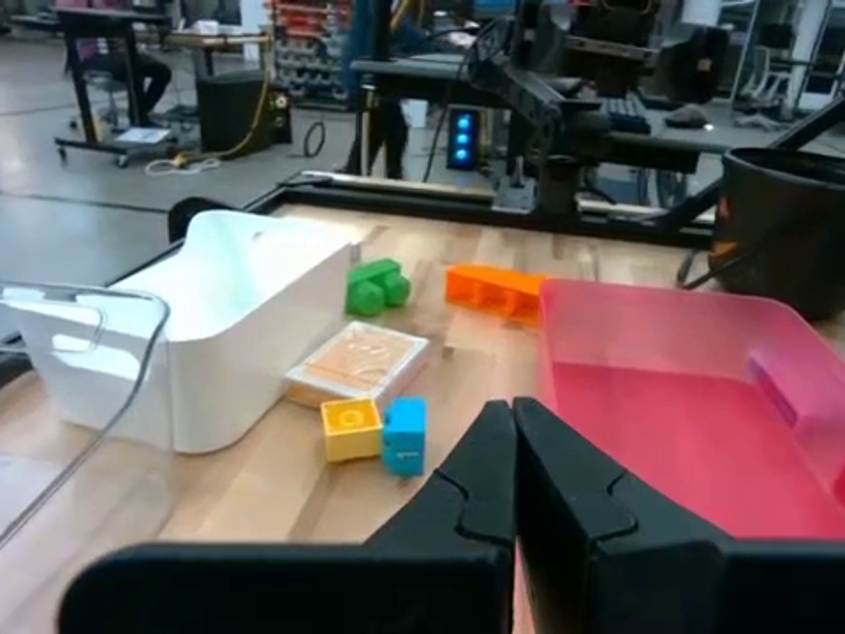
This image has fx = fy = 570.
Question: Which way must the yellow brick at (351,421) move, left or right in the image, to line up with the gripper?
Answer: right

Question: The location of the small blue plastic brick at (405,416): how do I move the yellow brick at (351,421) there, using the camera's left/right, up/down and forward/back? Give it in millimeters. No need to be exact.
Answer: 33 to the right, 5 up, 8 back

